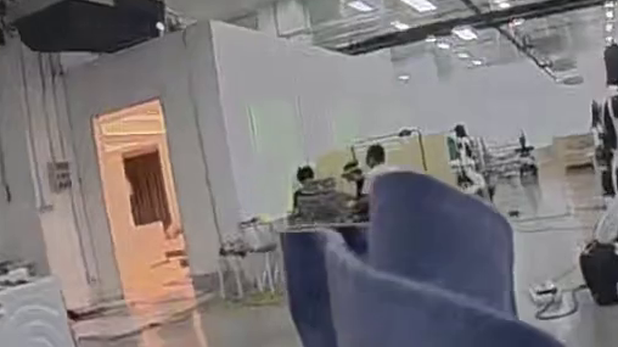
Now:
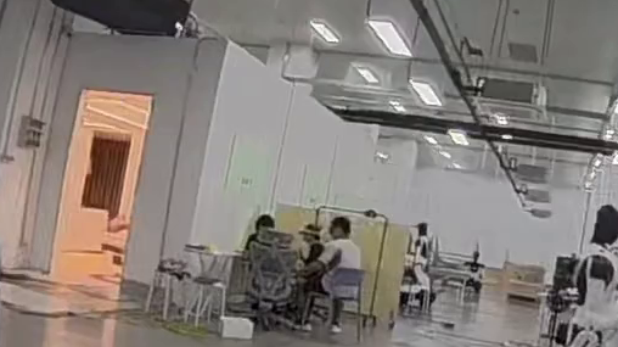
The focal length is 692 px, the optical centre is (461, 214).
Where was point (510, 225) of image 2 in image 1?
[547, 101]
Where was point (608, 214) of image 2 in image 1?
[614, 53]
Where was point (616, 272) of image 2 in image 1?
out of view
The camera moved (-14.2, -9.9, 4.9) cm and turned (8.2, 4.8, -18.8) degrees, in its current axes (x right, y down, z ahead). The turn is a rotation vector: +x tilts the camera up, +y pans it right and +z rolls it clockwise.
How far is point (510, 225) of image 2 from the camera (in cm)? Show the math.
Match in image 1: (547, 101)
Lens distortion: small
With the camera's turn undone = (547, 101) rotated by (-8.2, -4.8, 18.8) degrees = (504, 223)
Parallax in x = 504 - 510 = -6 px, too small to triangulate
Depth by eye ≈ 832.3 cm
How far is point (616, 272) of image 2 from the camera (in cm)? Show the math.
Match in image 1: out of view, so can't triangulate
Depth by eye ≈ 430.9 cm
